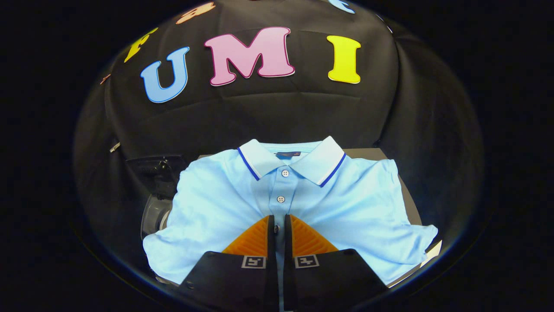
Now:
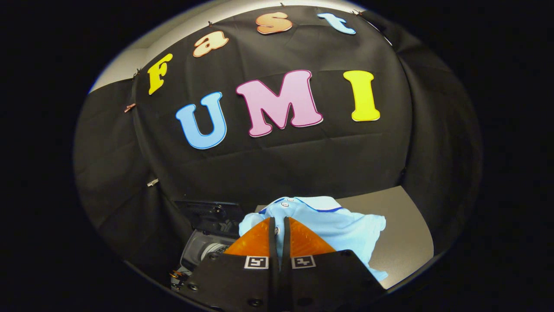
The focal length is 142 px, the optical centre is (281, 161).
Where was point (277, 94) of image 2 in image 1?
[247, 45]
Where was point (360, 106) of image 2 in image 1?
[340, 67]
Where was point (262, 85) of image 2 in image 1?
[234, 38]
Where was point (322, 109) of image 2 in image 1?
[295, 63]
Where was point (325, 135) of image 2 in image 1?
[296, 88]
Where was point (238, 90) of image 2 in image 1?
[206, 43]
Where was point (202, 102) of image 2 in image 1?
[168, 57]
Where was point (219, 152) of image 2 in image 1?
[177, 104]
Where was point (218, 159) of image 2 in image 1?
[175, 113]
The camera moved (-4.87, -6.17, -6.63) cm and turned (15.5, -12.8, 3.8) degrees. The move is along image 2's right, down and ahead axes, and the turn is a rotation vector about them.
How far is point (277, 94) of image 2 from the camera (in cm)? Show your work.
In image 1: (247, 45)
Lens distortion: too large to triangulate
Depth by eye: about 57.3 cm
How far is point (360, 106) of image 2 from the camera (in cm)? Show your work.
In image 1: (340, 67)
Lens distortion: too large to triangulate
Depth by eye: about 53.5 cm
